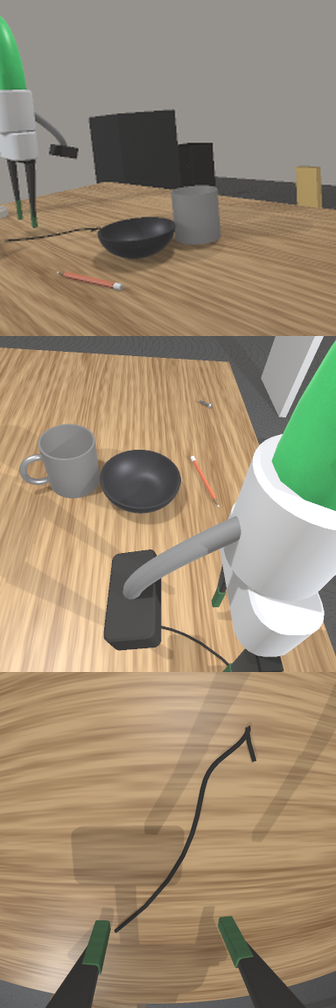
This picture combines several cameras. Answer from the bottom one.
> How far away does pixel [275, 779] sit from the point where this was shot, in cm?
15.0
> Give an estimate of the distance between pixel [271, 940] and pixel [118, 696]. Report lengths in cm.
24.6
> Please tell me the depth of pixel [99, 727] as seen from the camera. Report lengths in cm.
13.5
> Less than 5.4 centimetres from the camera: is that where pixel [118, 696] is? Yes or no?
no
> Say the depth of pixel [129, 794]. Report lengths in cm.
15.0
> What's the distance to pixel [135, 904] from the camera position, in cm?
17.5
